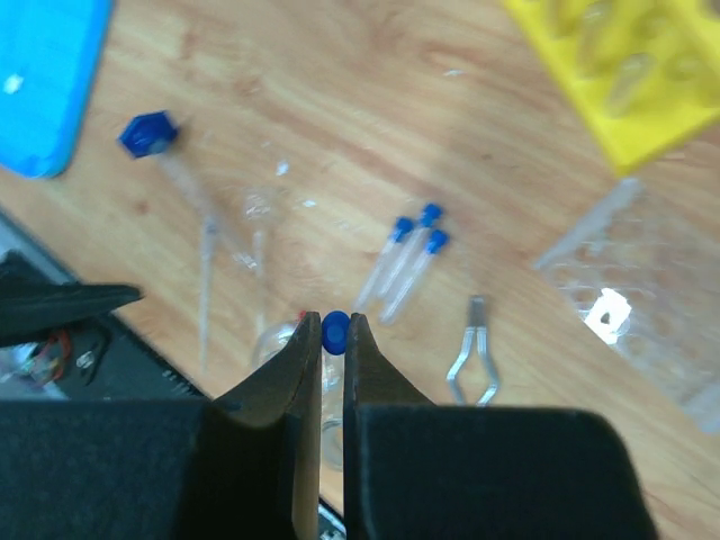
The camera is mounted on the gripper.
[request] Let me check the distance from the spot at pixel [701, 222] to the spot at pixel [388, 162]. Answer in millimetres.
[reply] 210
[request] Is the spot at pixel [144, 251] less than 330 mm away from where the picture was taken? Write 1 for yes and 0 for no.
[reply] 0
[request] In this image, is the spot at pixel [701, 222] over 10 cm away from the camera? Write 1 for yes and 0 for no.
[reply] 1
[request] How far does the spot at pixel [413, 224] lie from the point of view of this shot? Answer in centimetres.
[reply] 33.6
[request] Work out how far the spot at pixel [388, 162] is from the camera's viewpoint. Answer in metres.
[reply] 0.345
